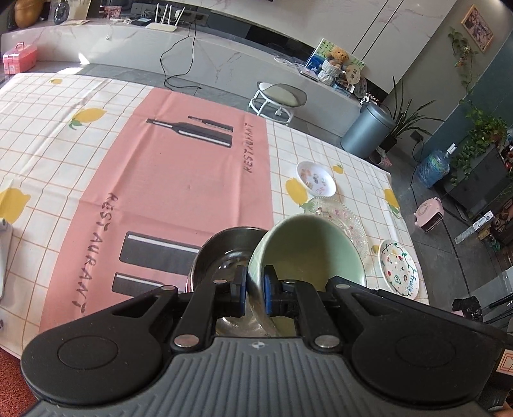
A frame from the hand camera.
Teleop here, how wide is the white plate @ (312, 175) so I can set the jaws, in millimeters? 93 millimeters or so.
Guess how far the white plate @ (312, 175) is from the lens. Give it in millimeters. The depth is 490 millimeters.
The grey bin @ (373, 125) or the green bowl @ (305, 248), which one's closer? Should be the green bowl.
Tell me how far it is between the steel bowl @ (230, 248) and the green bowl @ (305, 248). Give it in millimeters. Around 71 millimeters, point to point.
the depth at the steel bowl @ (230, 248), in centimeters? About 21.9 centimeters.
